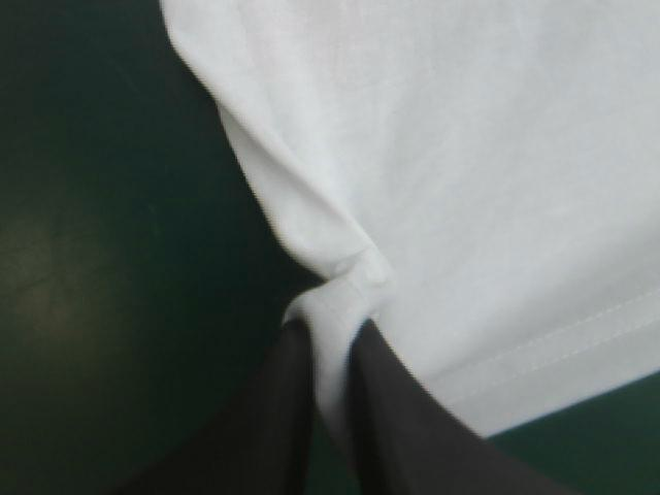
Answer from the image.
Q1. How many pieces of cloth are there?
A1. There is one piece of cloth.

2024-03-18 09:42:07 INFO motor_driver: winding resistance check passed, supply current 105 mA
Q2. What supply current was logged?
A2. The logged supply current was 105 mA.

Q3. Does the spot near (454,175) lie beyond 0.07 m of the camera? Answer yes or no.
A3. Yes

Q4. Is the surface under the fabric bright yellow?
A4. No, it's dark green.

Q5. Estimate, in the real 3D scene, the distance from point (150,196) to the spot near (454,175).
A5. 0.099 m

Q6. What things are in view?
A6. A white cloth, a dark green surface and the dark gripper fingers are in view.

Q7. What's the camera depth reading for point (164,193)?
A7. 0.159 m

